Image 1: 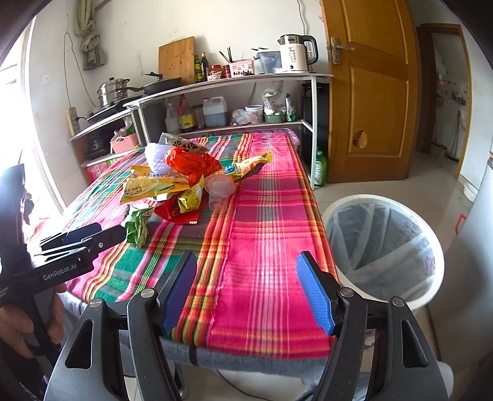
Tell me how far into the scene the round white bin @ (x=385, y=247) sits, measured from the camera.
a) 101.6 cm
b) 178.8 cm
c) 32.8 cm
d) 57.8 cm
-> c)
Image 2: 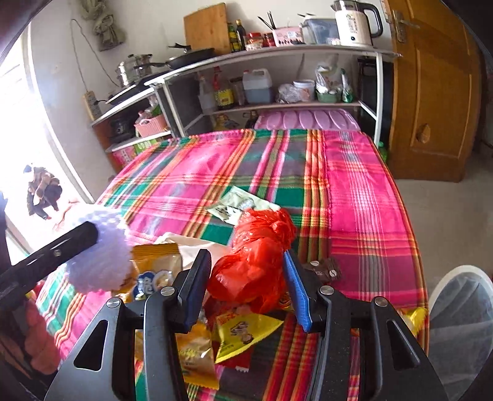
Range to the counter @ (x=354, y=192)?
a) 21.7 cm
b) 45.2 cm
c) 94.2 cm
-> a)
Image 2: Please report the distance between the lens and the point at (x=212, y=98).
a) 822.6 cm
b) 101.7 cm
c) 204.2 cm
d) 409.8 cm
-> b)
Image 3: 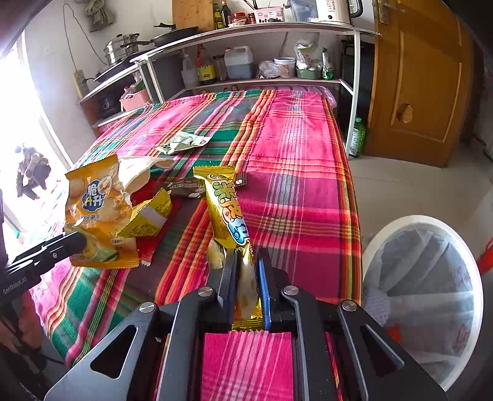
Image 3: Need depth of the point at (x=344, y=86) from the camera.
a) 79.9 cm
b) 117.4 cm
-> a)
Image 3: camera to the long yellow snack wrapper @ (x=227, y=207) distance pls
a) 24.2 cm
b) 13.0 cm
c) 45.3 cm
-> b)
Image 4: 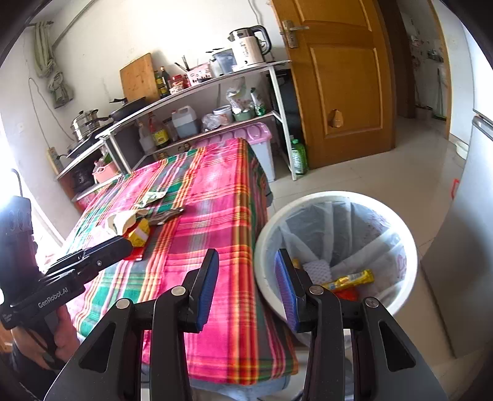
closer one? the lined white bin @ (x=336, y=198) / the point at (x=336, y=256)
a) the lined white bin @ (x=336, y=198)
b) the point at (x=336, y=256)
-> a)
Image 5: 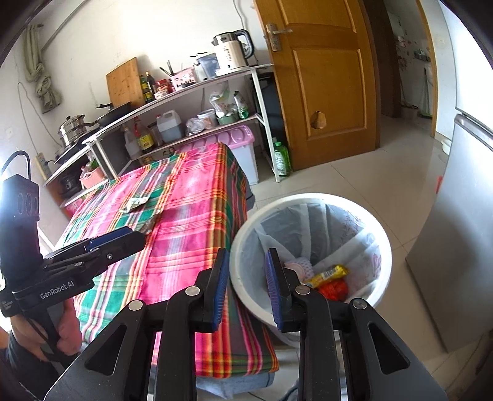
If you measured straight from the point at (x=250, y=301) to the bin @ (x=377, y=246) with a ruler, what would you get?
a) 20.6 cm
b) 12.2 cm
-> a)
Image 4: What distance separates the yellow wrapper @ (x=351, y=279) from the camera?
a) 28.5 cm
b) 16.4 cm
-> a)
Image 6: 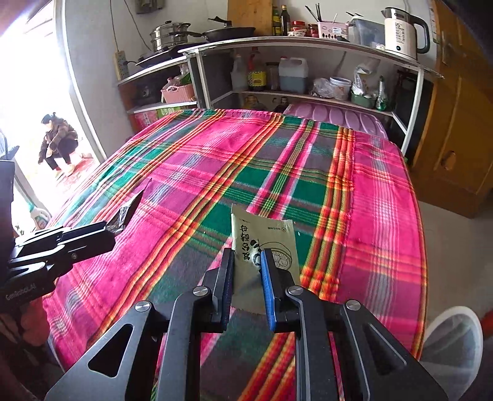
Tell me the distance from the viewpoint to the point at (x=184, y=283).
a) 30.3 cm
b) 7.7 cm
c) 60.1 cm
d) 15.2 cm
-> d)
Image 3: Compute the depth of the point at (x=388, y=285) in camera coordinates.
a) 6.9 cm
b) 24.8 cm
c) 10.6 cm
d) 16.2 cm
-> b)
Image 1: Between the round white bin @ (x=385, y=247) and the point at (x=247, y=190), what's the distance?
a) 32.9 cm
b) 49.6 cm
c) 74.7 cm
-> a)
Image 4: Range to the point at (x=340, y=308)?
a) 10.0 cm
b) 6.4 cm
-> b)
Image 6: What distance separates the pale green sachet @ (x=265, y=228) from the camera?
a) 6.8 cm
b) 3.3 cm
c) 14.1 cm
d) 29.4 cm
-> c)
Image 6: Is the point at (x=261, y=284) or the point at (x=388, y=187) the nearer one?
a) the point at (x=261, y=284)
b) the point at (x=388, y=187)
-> a)
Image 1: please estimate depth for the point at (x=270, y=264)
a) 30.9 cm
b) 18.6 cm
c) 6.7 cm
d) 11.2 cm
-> b)
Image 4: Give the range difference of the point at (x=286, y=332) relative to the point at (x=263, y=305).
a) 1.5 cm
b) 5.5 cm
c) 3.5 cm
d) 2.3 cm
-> c)
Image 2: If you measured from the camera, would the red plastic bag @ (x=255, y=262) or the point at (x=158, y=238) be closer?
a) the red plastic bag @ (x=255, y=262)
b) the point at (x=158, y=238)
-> a)
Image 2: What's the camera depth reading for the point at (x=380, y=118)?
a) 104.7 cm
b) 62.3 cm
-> b)
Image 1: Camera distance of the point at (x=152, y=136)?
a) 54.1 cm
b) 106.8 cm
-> b)
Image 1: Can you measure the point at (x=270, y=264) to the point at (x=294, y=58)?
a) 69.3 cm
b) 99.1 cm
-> b)
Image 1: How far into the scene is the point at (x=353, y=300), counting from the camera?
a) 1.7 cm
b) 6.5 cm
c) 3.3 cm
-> b)
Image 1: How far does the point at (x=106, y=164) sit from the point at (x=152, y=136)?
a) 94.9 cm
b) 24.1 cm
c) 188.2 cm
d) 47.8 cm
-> d)
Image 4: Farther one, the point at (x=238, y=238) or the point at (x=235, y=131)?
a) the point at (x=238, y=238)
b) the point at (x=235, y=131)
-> b)
